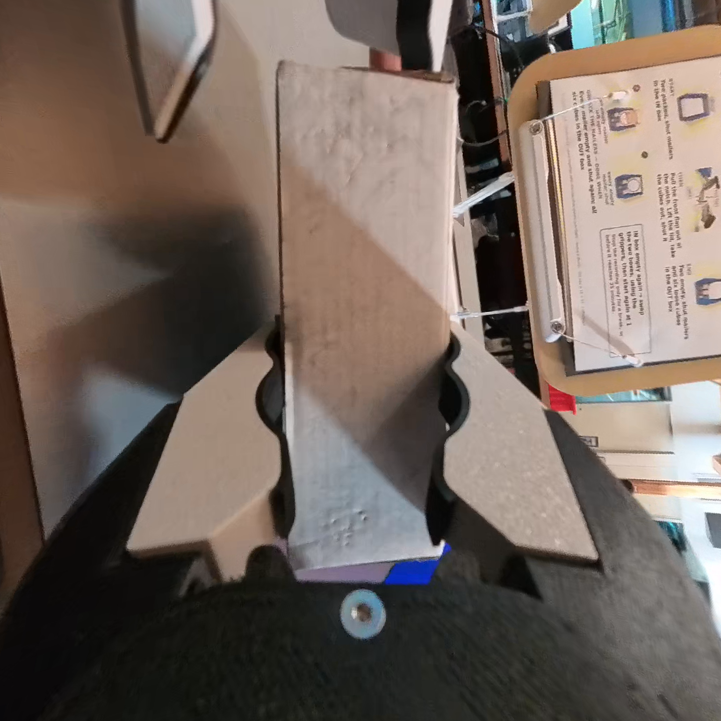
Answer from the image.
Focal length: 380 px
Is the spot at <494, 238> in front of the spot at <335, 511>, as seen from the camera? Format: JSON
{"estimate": false}
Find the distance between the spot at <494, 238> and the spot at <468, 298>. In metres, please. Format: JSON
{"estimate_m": 1.857}
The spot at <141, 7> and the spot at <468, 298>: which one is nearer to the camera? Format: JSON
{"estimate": "spot at <141, 7>"}
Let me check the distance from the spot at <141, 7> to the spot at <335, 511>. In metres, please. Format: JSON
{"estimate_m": 0.139}
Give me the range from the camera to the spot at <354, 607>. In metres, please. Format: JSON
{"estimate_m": 0.052}
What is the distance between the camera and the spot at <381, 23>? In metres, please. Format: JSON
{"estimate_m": 0.159}
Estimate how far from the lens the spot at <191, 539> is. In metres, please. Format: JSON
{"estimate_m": 0.063}
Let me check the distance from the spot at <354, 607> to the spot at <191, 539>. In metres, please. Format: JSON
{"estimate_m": 0.030}
